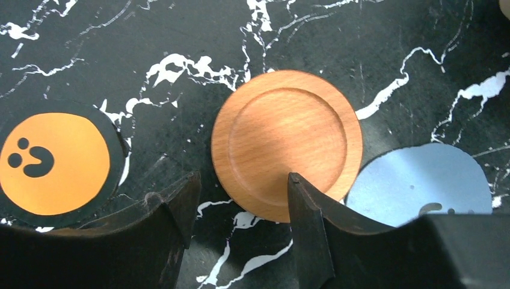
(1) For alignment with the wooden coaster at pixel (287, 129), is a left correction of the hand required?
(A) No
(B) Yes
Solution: (A)
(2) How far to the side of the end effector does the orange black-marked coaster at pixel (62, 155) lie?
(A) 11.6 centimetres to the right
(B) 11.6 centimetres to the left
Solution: (B)
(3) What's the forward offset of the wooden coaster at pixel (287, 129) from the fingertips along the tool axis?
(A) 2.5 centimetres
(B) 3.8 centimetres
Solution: (A)
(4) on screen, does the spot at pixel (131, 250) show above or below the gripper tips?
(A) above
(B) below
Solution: (B)
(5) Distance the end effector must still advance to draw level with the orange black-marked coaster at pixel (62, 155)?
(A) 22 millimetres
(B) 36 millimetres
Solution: (A)
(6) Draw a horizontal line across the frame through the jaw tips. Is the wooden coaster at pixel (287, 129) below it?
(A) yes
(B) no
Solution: (B)
